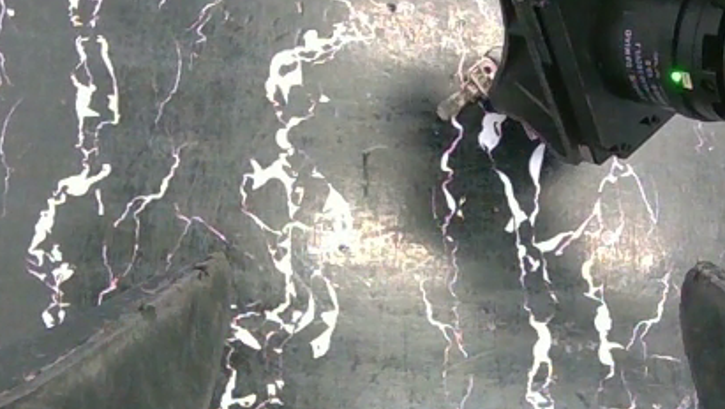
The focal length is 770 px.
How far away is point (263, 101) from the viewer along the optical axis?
0.377 m

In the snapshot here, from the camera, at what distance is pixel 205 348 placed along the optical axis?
14.4 centimetres

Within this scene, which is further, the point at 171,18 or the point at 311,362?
the point at 171,18

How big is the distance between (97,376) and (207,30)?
30.0 cm

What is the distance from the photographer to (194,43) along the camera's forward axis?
37.9 centimetres

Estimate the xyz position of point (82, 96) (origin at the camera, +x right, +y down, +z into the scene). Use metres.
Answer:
(-0.127, -0.050, 0.368)

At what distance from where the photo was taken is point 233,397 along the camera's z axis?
0.346m

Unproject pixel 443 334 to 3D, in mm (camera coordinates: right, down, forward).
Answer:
(39, 61, 361)

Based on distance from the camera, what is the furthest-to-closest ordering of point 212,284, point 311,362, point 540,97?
point 311,362
point 540,97
point 212,284

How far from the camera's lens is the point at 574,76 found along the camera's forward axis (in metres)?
0.277

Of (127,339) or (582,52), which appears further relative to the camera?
(582,52)

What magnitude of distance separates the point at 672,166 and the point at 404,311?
0.540 feet

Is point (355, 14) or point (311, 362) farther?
point (355, 14)

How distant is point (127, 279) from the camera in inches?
13.89

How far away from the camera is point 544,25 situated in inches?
10.56

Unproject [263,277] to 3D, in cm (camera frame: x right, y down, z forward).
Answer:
(-4.3, 3.3, 35.9)

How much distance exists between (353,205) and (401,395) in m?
0.092

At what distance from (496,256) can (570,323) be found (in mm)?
49

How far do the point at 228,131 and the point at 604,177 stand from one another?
7.48 inches

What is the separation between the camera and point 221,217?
363 mm

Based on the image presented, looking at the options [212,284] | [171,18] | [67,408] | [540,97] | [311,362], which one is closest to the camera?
[67,408]

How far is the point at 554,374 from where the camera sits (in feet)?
1.187

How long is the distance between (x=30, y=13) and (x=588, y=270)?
29.4cm
